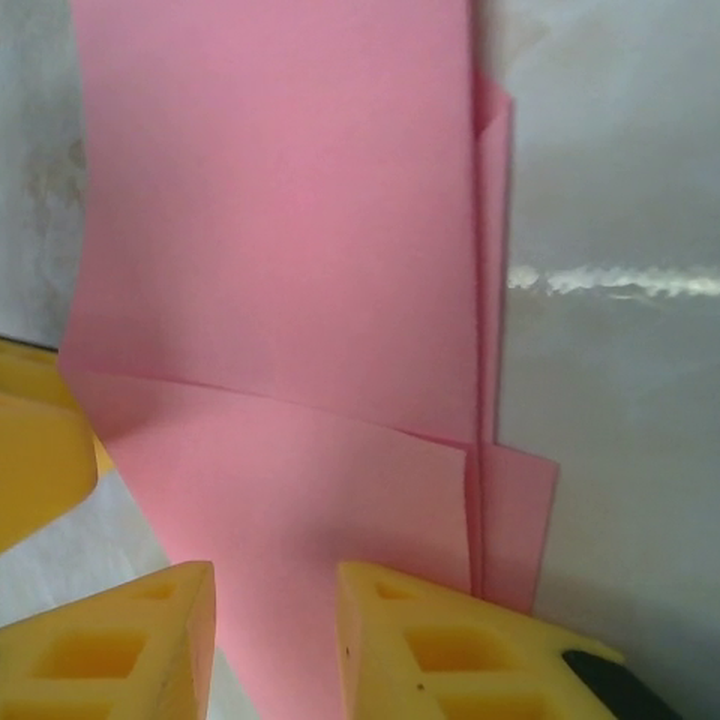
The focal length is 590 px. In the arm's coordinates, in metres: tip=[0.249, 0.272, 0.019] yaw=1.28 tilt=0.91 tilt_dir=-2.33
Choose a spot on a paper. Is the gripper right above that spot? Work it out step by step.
Paper: pixel (276, 491)
Going straight down, the gripper lands at: (321, 572)
Offset right in the image ≈ -0.010 m
Offset up in the image ≈ 0.012 m
Image right, in the arm's axes = (cos(yaw), sin(yaw)) = (cos(1.28), sin(1.28)) = (0.287, 0.958)
Image up, in the arm's axes = (-sin(yaw), cos(yaw)) = (-0.958, 0.287)
Move = offset right · image right + offset up · image up = -0.010 · (0.287, 0.958) + 0.012 · (-0.958, 0.287) = (-0.014, -0.006) m
Goal = tip + move = (0.249, 0.272) + (-0.014, -0.006) = (0.235, 0.266) m
Distance to move = √((-0.014)² + (-0.006)²) = 0.015 m
Lined up (within 0.02 m)? 0.015 < 0.02, so yes
